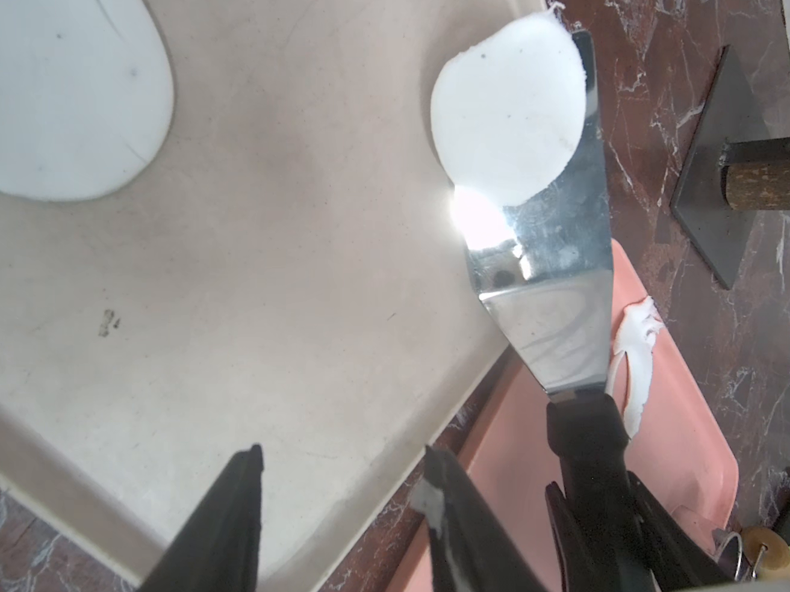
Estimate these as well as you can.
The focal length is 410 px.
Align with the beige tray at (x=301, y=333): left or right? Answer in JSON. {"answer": "left"}
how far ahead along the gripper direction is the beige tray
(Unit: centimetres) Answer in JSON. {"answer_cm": 6.5}
